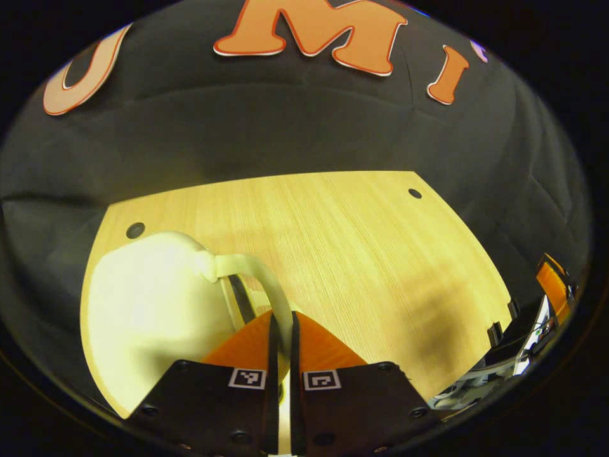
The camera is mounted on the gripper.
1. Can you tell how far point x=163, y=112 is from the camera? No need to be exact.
0.24m
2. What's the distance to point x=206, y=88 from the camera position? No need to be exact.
0.24m
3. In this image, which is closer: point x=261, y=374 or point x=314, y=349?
point x=261, y=374
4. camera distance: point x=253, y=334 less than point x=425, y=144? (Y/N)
Y
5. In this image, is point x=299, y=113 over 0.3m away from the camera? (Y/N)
Y
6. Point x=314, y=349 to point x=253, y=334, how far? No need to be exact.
0.04m
